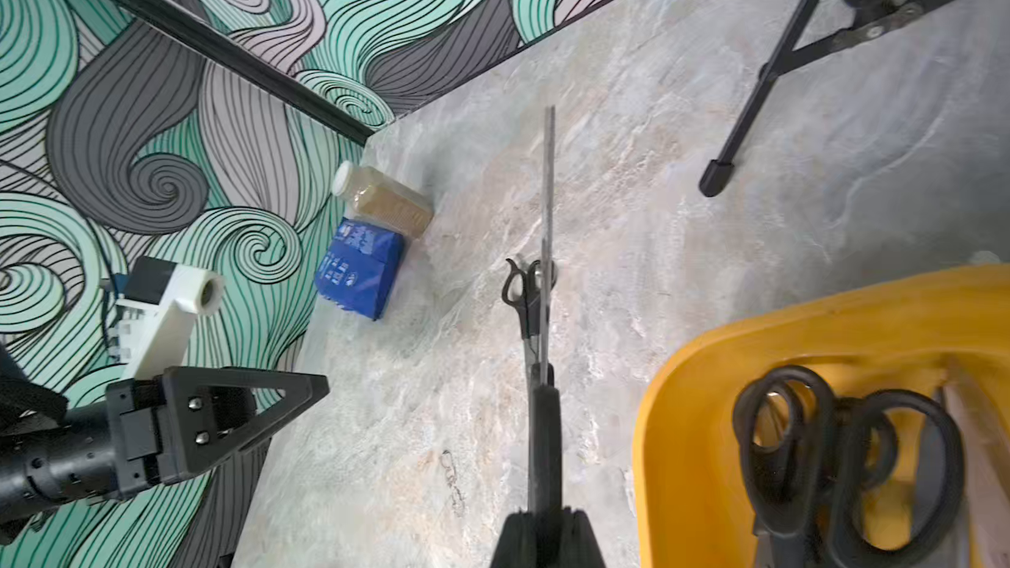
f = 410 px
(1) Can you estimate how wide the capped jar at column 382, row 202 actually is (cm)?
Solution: 5.4
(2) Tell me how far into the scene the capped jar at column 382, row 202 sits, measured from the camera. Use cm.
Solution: 46.1
